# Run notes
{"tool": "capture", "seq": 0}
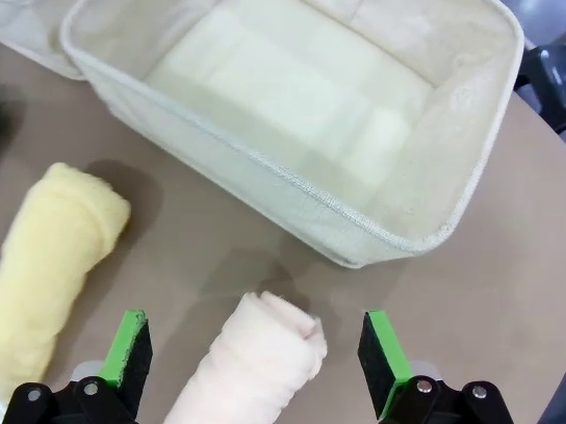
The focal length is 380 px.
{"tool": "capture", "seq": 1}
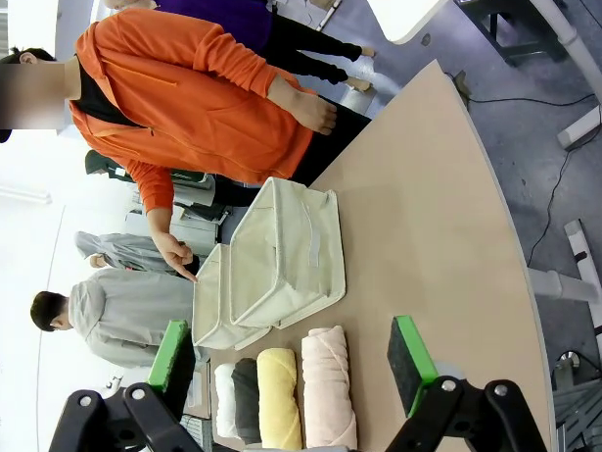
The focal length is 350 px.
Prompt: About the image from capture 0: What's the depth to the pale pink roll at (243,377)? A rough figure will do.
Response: That's 0.24 meters.

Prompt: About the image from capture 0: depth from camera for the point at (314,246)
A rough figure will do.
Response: I'd estimate 0.31 meters.

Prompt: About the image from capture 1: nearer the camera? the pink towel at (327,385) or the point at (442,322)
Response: Looks like the point at (442,322).

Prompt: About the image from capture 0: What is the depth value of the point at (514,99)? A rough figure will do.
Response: 0.36 meters from the camera.

